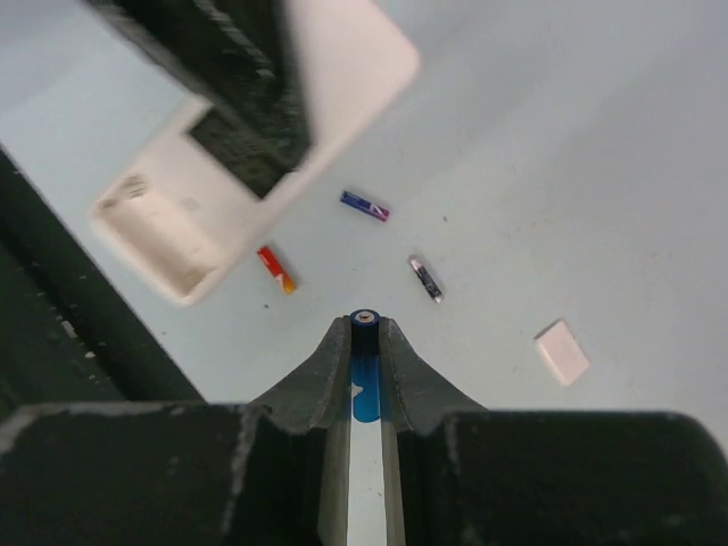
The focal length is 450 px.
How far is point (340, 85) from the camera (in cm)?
15.9
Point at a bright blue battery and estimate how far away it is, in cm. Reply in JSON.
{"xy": [365, 321], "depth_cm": 14.5}
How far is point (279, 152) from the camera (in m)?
0.156
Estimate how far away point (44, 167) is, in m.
0.344
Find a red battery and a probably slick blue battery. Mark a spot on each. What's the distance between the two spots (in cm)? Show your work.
Red battery: at (266, 256), depth ≈ 35.7 cm
Probably slick blue battery: at (355, 201), depth ≈ 37.5 cm
Difference in the image plane ≈ 8.5 cm
Depth difference = 37.5 − 35.7 = 1.8 cm
Distance = √(difference in the image plane² + depth difference²) = √(8.5² + 1.8²) = 8.7 cm
